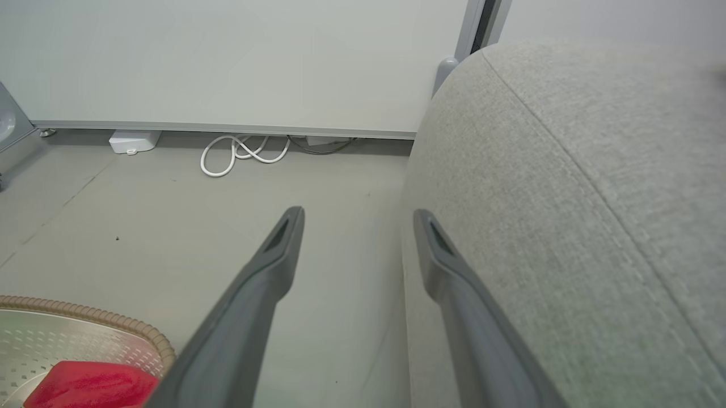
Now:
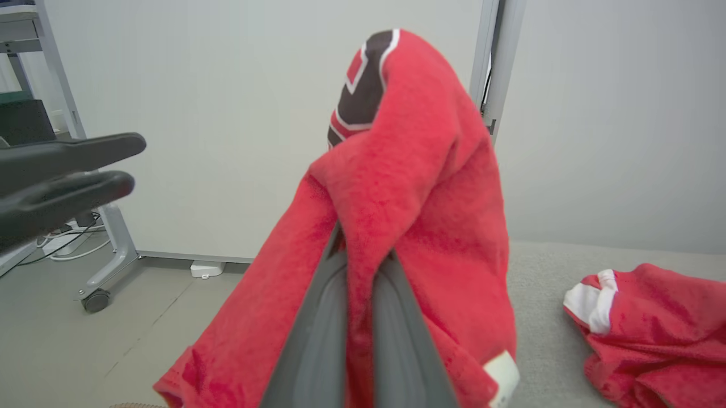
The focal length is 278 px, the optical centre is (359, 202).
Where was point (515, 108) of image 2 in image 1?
out of view
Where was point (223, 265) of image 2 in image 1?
[156, 136]
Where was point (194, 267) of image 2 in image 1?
[114, 140]
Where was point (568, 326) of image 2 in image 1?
out of view
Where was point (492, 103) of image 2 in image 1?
out of view
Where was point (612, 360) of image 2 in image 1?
out of view
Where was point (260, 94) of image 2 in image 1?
out of view
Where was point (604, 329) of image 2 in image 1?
out of view
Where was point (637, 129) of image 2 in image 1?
out of view
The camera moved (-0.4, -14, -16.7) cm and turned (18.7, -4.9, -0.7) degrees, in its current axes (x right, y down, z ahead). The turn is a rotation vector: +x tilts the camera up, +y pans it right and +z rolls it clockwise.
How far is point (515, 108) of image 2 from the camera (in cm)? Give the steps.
Same point in image 1: out of view, so can't triangulate
Depth ≈ 59.6 cm
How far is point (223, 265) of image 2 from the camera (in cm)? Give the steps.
Same point in image 1: (156, 136)
Lens distortion: small
Corrected for the turn = (156, 136) rotated by (-18.7, 4.9, 0.7) degrees = (195, 227)
Parallax in y = 227 − 265 = -38 px
Pixels from centre = 227 − 202 = 25 px
Depth = (focal length × move down − pixels from centre × move ahead) ÷ parallax = (278 × (-14) − 25 × (-16.7)) ÷ (-38) = (-3892 − (-417.5)) ÷ (-38) = -3474.5 ÷ (-38) = 91.4 cm
